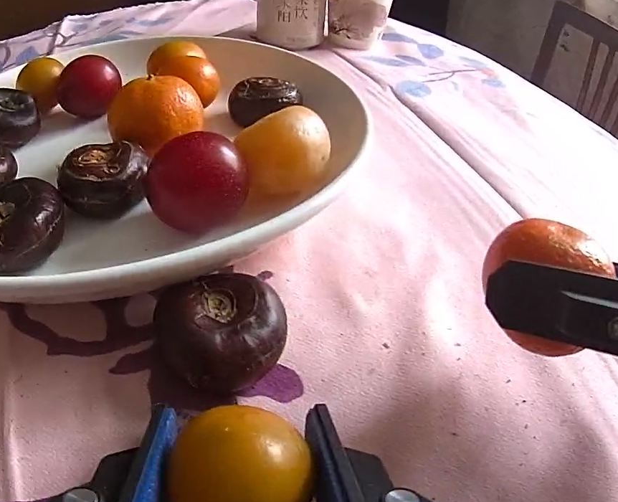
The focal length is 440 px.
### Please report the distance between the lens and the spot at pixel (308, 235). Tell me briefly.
I'd say 0.191 m.

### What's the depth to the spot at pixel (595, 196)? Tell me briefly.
I'd say 0.258 m.

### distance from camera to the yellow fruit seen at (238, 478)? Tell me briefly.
Depth: 0.084 m.

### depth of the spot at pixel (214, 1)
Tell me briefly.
Close to 0.501 m.

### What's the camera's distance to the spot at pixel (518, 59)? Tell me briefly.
1.316 m.

